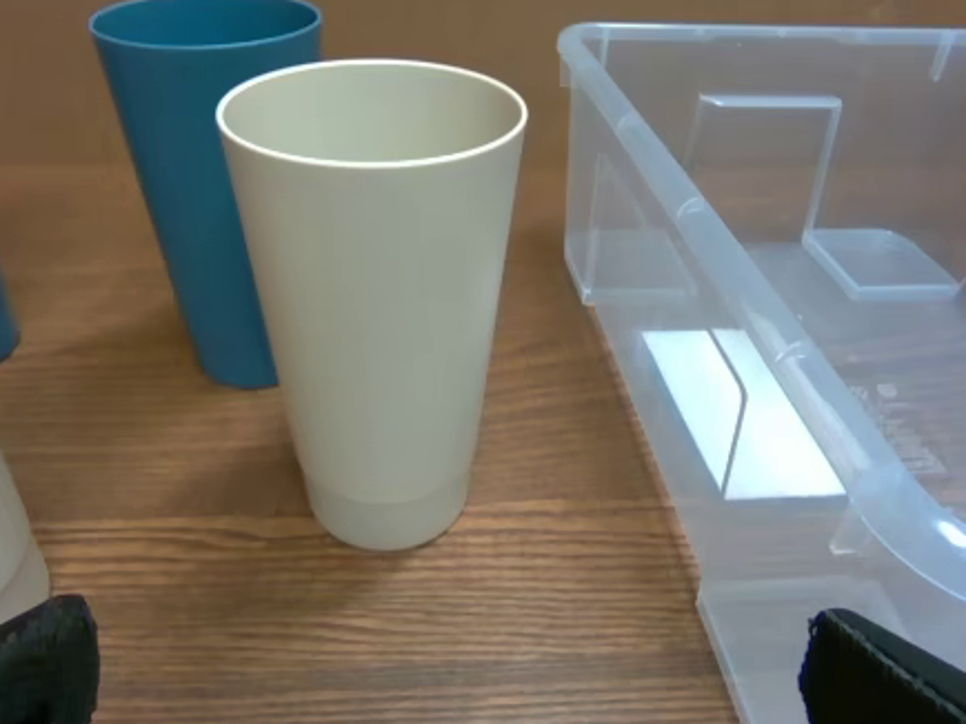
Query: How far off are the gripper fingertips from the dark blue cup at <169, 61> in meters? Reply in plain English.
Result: Straight-line range from the fingertips to the dark blue cup at <169, 61>: 0.241 m.
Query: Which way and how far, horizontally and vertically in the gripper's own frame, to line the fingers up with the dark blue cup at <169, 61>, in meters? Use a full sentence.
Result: To center the dark blue cup at <169, 61> on the tool axis, the gripper moves 0.103 m to the left and 0.061 m up.
